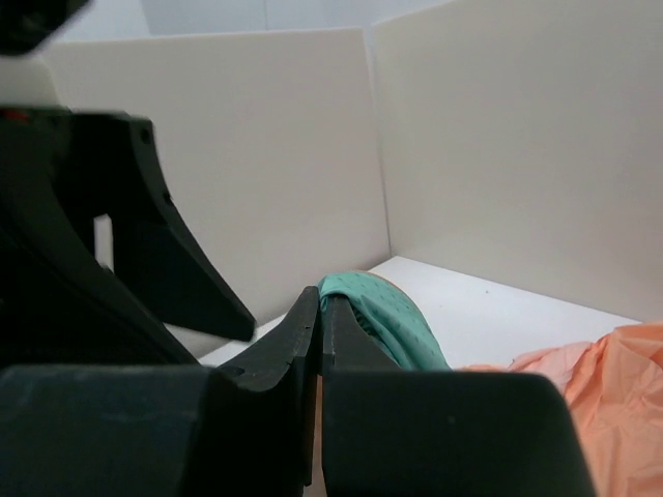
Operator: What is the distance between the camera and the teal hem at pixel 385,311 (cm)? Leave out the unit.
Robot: 14.1
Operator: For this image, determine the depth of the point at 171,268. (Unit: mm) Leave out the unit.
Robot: 198
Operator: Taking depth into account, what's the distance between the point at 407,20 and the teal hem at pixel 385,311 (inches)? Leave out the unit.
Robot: 32.0
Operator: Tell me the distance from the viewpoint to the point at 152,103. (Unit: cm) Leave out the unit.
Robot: 63.4
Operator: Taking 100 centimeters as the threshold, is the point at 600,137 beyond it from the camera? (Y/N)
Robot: N
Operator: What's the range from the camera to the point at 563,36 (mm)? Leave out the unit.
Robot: 601
